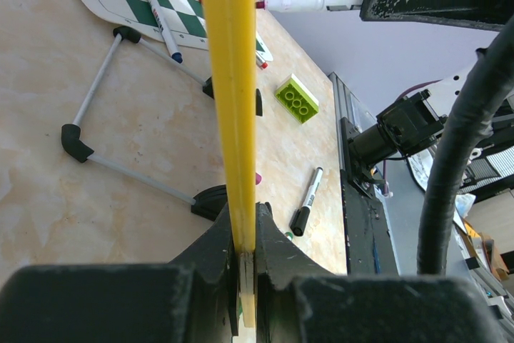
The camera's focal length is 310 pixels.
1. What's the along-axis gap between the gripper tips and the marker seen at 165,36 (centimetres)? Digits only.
23.5
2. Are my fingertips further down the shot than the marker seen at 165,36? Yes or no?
Yes.
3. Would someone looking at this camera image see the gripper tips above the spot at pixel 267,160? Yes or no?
No.
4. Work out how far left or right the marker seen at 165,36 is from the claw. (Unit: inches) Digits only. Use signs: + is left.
3.3
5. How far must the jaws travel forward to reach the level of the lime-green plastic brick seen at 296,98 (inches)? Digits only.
12.0
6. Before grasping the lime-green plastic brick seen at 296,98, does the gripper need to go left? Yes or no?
No.
